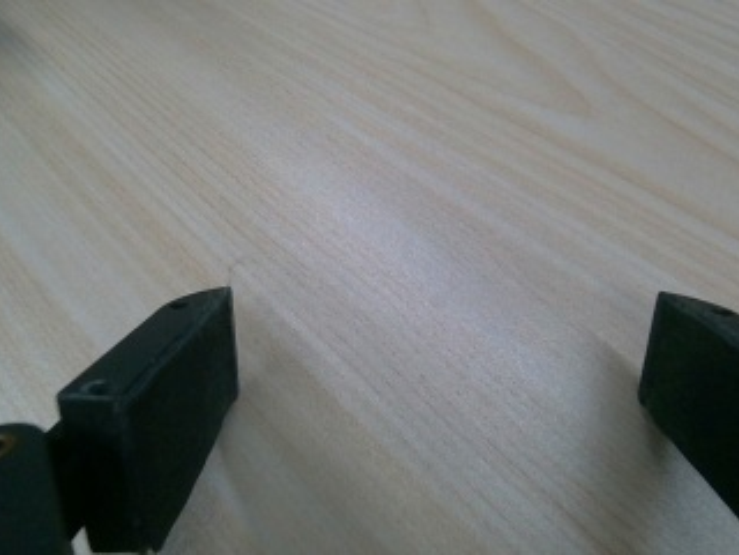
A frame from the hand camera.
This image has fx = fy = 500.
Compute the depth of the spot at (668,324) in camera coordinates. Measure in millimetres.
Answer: It's about 79 millimetres away.
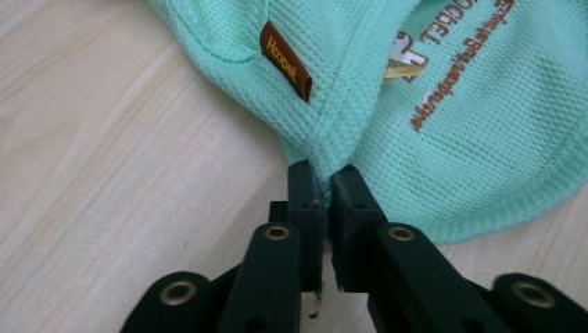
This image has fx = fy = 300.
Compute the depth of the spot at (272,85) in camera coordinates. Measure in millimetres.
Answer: It's about 100 millimetres away.
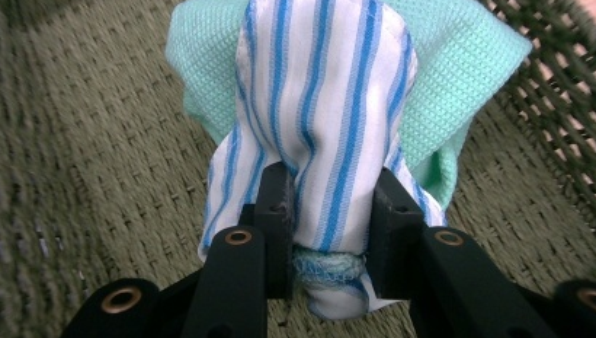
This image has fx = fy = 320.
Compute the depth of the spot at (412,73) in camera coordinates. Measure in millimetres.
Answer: It's about 90 millimetres away.
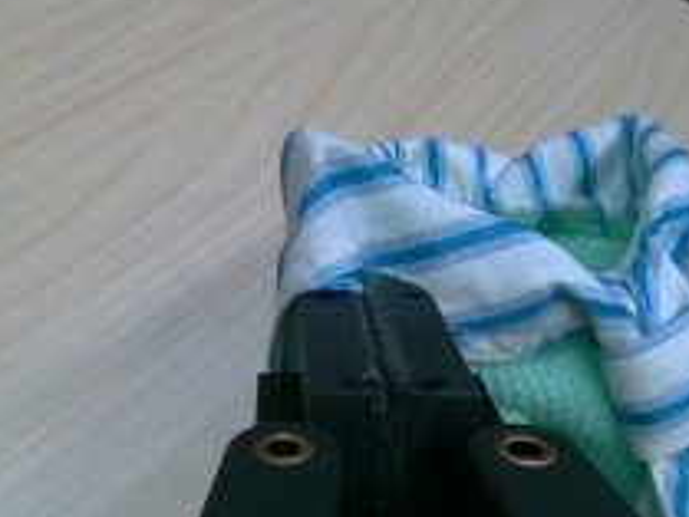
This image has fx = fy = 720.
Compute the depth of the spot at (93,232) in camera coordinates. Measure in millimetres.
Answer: It's about 217 millimetres away.
